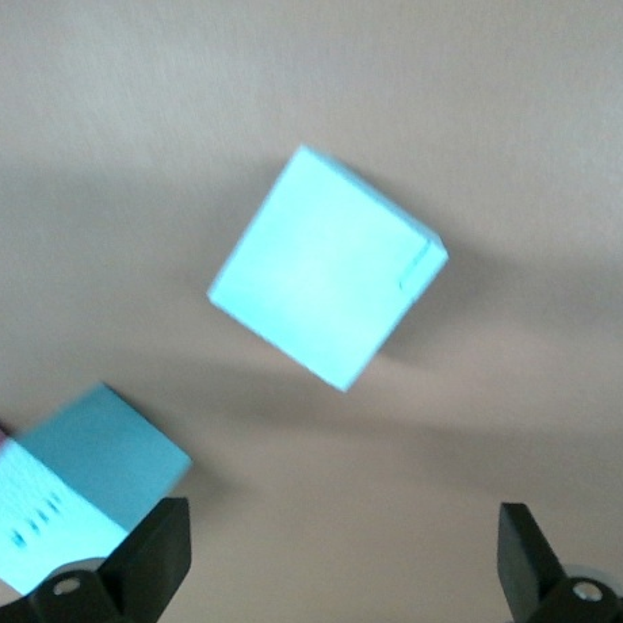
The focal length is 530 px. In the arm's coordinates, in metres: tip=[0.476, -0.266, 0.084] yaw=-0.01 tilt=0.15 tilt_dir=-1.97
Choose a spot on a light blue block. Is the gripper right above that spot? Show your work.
Light blue block: pixel (329, 264)
Spot straight below the gripper: (367, 415)
Gap right in the picture ≈ -0.006 m
Gap up in the picture ≈ 0.080 m
Picture right, in the arm's axes = (cos(yaw), sin(yaw)) = (cos(-0.01), sin(-0.01)) = (1.000, -0.010)
Picture up, in the arm's axes = (-sin(yaw), cos(yaw)) = (0.010, 1.000)
Move = gap right · picture right + gap up · picture up = -0.006 · (1.000, -0.010) + 0.080 · (0.010, 1.000) = (-0.005, 0.080) m
Target = tip + move = (0.476, -0.266) + (-0.005, 0.080) = (0.471, -0.186) m
Distance to move = √((-0.005)² + 0.080²) = 0.080 m
Lined up (within 0.02 m)? 0.080 ≥ 0.02, so no
